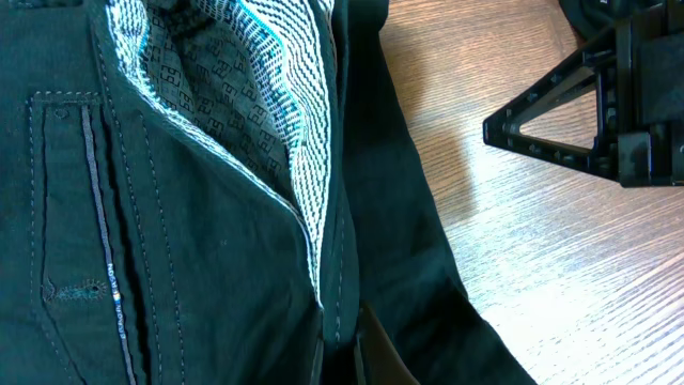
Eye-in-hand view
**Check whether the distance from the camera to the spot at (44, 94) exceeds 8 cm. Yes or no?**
yes

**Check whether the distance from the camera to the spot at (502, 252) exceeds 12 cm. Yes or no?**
yes

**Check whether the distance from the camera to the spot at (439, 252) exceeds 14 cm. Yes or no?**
yes

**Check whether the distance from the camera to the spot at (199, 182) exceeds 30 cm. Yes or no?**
no

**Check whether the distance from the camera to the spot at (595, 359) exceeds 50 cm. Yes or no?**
no

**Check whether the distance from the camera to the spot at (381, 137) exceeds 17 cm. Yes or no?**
yes

